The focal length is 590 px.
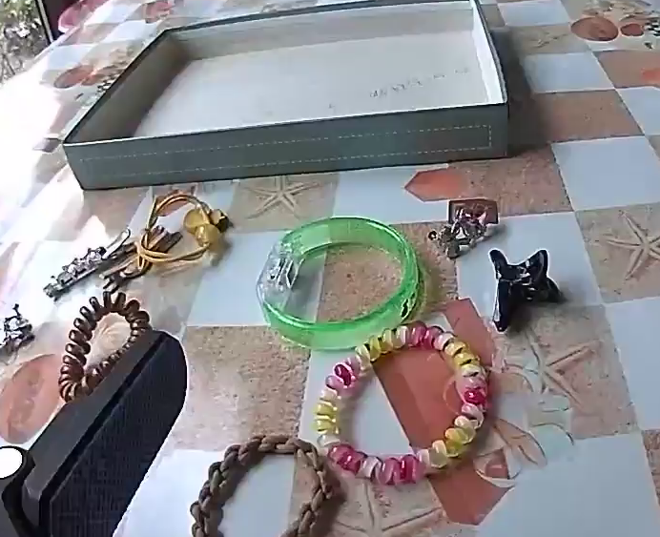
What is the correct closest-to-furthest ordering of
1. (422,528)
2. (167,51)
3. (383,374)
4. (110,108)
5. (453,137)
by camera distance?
1. (422,528)
2. (383,374)
3. (453,137)
4. (110,108)
5. (167,51)

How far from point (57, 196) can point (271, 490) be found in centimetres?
27.8

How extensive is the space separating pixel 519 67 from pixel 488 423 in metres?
0.304

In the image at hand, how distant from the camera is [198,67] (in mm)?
504

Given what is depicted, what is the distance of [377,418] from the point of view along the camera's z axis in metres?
0.222

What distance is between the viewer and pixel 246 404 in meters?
0.238

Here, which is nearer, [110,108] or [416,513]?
[416,513]

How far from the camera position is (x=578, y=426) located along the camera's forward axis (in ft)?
0.655

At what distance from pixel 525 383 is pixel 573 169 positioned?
151mm

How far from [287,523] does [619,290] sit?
17.1 cm

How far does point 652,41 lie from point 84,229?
0.452 meters

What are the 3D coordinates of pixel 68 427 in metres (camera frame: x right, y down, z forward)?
(-0.042, 0.026, 0.084)

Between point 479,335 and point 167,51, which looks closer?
point 479,335

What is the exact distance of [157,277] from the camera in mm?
307

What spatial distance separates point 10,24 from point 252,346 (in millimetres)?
1311

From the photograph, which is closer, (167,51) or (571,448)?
(571,448)

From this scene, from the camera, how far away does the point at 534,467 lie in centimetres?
19.2

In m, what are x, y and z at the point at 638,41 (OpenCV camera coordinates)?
(0.252, -0.183, 0.407)

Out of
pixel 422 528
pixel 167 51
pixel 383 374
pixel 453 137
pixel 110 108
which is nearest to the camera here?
pixel 422 528

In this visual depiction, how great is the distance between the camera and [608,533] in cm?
16.7

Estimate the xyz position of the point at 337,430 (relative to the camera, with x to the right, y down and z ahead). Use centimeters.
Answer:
(0.1, 6.1, 21.6)

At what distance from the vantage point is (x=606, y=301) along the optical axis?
0.781 ft

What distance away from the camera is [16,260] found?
0.339 m
